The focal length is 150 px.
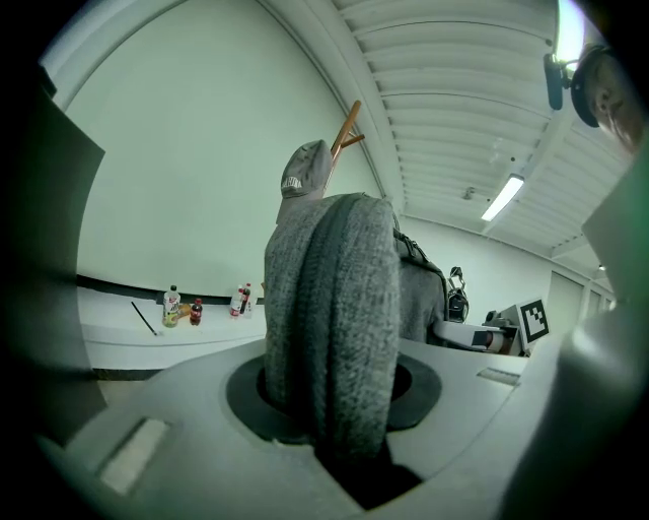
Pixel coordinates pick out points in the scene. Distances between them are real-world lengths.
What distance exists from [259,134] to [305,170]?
0.796m

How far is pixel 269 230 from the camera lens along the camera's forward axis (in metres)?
1.116

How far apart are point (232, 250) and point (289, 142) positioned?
2.931ft

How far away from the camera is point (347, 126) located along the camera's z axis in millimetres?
489

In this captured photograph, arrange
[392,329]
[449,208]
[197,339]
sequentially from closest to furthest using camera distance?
[392,329], [197,339], [449,208]

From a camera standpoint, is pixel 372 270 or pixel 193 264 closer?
pixel 372 270

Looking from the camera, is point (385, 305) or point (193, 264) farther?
point (193, 264)

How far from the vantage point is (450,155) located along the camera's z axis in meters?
1.513

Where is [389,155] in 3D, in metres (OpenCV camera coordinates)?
(0.942, -1.504, 1.922)

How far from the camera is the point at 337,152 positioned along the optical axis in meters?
0.487

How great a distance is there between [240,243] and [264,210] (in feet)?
0.927

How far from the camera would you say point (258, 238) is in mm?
1062

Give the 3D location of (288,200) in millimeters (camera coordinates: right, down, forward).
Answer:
(-101, -154, 391)

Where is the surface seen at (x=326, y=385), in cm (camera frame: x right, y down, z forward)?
(0.0, 5.5, 5.5)

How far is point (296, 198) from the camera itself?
378 millimetres

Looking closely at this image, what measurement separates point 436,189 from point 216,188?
3192 millimetres

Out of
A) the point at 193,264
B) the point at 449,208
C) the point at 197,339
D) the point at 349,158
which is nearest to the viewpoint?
the point at 197,339

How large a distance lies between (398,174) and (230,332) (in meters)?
3.107

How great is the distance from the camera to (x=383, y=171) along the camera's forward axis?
7.017 ft

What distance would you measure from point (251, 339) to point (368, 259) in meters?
1.274

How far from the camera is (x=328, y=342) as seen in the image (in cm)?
5.7

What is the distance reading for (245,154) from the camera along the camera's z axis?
0.786m
